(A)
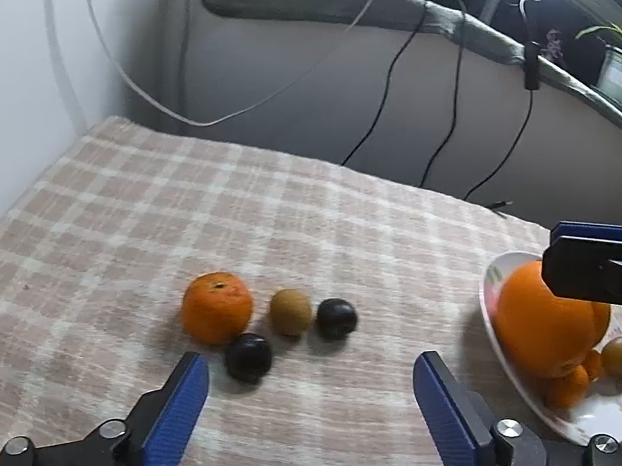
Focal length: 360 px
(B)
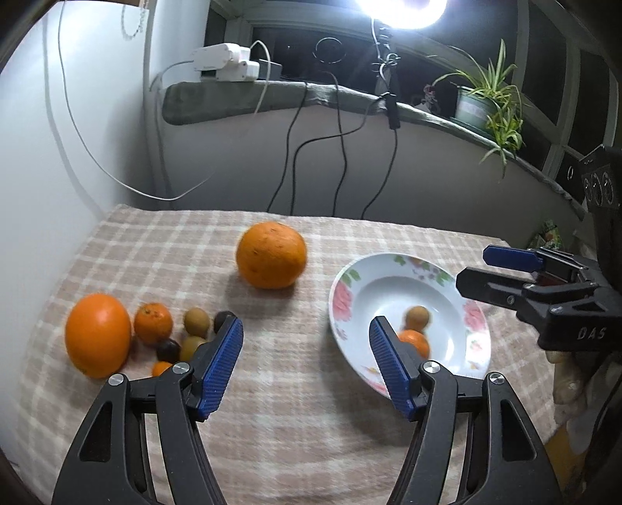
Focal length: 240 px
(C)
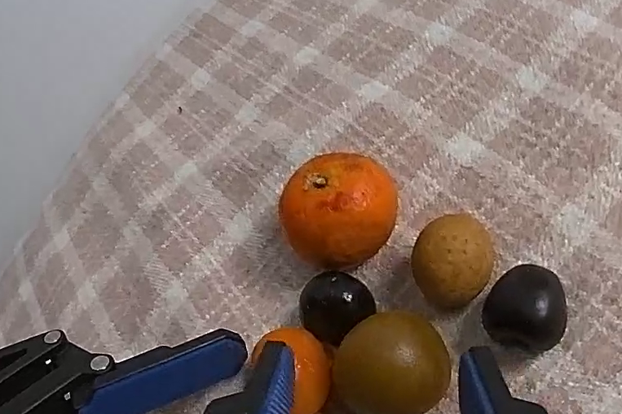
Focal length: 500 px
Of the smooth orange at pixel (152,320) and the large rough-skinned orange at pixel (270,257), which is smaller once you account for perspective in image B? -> smooth orange
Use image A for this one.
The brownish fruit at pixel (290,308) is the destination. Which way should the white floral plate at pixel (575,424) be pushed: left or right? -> left
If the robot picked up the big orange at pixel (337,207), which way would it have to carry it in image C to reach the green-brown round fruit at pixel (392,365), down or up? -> down
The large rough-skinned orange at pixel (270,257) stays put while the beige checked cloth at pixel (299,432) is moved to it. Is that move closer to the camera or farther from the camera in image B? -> farther
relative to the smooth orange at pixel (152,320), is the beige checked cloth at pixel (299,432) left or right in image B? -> right
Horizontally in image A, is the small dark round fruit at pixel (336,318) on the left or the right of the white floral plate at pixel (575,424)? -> left
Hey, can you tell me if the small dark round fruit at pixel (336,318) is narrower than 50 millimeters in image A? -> yes
